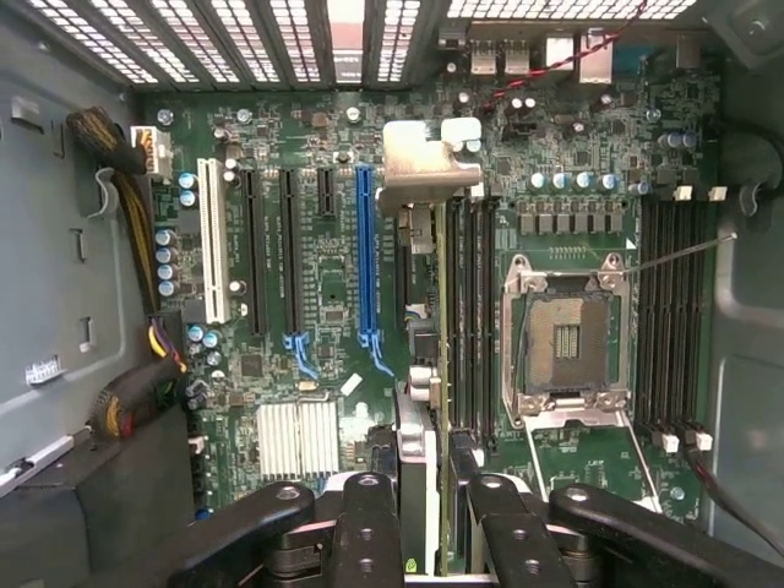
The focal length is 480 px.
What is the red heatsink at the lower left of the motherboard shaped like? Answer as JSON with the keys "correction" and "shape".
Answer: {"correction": "The heatsink is silvery white, not red.", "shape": "a roughly square block with parallel fins"}
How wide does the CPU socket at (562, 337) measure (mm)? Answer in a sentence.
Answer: I'd put it at 77 mm.
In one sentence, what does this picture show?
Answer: A black robotic gripper holds an expansion card edge-on above a green motherboard inside an open computer case.
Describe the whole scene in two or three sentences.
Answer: The view looks down into an open grey computer case with a green motherboard full of slots, memory sockets and capacitors. A black gripper reaches in from the bottom, holding a circuit card with a metal bracket. Bundled cables run along the left side, and perforated metal panels line the top.
